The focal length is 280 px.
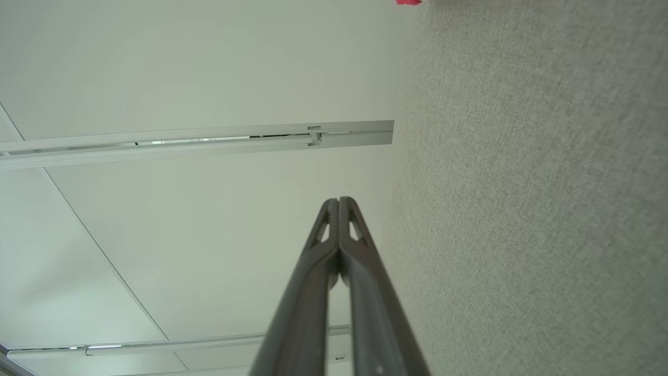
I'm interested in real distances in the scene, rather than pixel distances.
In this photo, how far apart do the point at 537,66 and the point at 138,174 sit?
852 mm

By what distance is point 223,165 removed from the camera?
731mm

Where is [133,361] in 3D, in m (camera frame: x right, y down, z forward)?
(-0.908, 0.786, 1.200)

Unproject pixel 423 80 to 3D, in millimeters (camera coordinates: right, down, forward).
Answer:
(92, -111, 281)

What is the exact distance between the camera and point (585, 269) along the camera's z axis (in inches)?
4.99

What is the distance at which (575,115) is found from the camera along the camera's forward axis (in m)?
0.12

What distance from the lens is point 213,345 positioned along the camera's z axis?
1189 mm

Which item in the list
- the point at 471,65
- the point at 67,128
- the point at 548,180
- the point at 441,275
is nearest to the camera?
the point at 548,180

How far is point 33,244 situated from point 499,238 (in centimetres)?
120.8

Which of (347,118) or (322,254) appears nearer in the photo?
(322,254)

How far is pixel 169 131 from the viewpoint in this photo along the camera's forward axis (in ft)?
2.20

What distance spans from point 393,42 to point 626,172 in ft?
2.03

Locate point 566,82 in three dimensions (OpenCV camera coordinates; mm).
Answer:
(109, -49, 127)

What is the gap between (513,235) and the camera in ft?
0.56

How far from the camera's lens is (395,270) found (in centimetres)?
42.0

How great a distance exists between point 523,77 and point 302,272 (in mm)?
161

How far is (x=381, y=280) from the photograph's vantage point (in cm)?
6.9

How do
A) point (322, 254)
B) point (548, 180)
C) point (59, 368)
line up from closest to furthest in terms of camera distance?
point (322, 254)
point (548, 180)
point (59, 368)

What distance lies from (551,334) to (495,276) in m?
0.05

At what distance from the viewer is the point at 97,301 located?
961 mm

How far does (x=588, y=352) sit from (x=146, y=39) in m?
0.79

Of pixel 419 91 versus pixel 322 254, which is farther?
pixel 419 91

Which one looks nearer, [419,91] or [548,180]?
[548,180]
